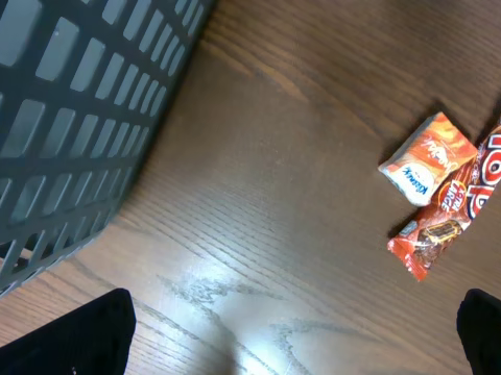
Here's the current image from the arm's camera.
Query: Which direction, left or right, would you tug the orange snack packet at x=436, y=150 to get it nearer the middle of the image?
Options: left | right
Result: left
Query: If you kept only the pixel columns with index above width / 2, would the orange snack packet at x=436, y=150 still be visible?
Options: no | yes
Result: yes
